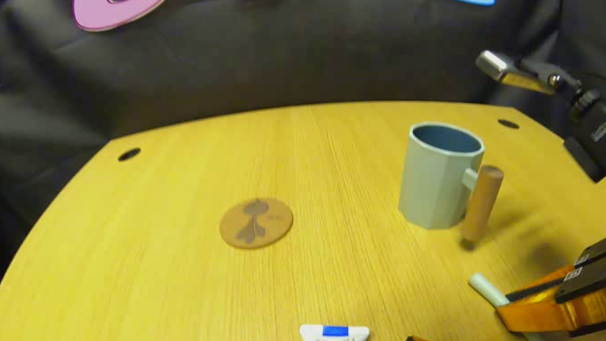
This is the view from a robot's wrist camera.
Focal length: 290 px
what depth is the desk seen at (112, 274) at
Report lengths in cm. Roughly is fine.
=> Around 25 cm
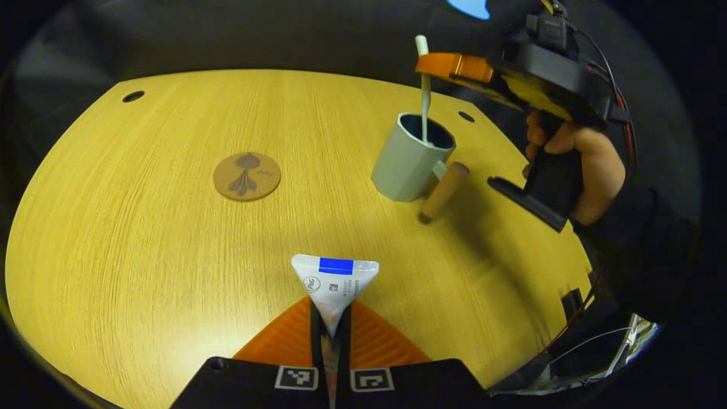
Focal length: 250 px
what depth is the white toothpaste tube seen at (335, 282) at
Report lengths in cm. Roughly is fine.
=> Around 12 cm
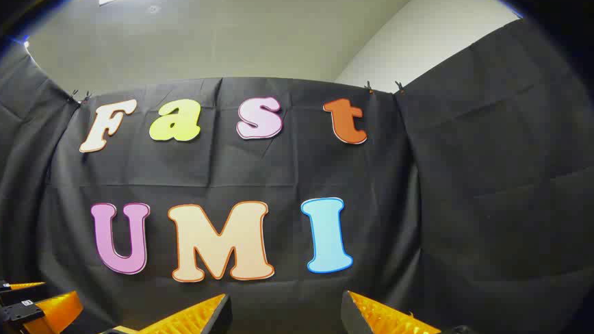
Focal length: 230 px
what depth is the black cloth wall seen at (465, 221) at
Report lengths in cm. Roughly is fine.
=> Around 61 cm
